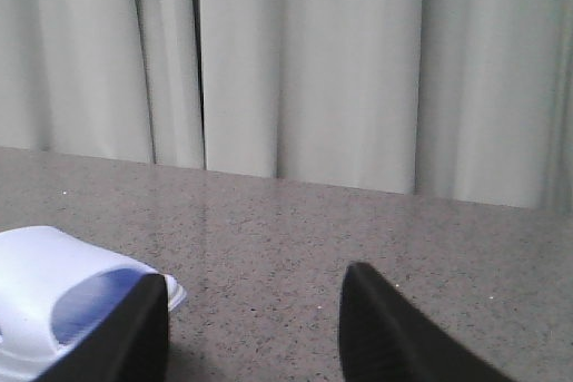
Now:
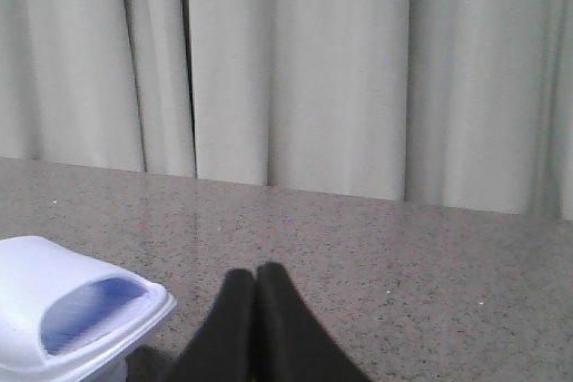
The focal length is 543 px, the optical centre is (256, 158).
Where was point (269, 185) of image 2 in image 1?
[278, 177]
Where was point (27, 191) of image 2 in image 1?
[37, 181]
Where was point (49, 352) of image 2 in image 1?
[60, 342]
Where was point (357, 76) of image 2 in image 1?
[368, 68]
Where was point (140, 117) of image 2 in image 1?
[149, 109]
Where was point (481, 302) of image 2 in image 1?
[491, 296]
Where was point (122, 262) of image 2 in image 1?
[132, 253]
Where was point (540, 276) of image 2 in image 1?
[551, 271]
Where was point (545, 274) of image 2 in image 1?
[556, 269]
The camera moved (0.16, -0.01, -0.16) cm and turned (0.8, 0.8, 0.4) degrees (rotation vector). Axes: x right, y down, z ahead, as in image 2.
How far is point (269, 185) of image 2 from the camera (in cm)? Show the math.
Match in image 1: (278, 177)
Lens distortion: small
With the camera's turn undone = (278, 177) rotated by (-0.8, -0.8, -0.4) degrees = (271, 184)
Parallax in x = 271 - 269 = 2 px, too small to triangulate
Depth: about 70.6 cm
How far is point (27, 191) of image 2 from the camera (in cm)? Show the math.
Match in image 1: (37, 181)
Lens distortion: small
With the camera's turn undone = (37, 181) rotated by (-0.8, -0.8, -0.4) degrees = (28, 190)
Parallax in x = 28 - 27 = 1 px, too small to triangulate
Depth: about 66.3 cm
